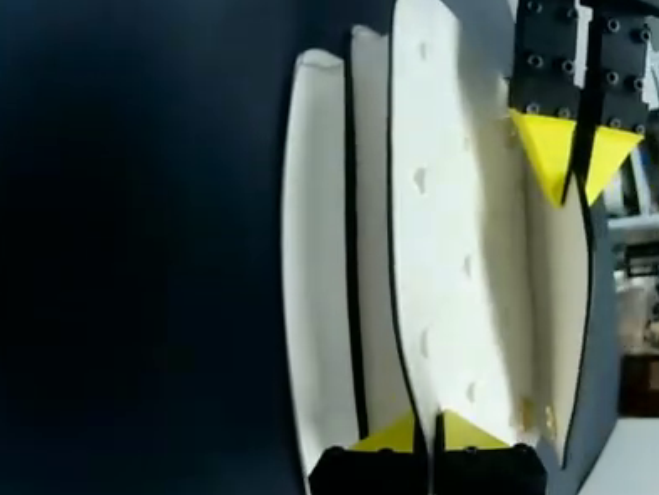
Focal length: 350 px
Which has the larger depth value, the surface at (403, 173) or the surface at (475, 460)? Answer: The surface at (403, 173).
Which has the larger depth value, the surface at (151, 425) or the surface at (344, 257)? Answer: The surface at (344, 257).
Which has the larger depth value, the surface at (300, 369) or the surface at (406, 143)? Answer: The surface at (300, 369).
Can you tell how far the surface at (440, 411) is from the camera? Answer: 9.6cm.
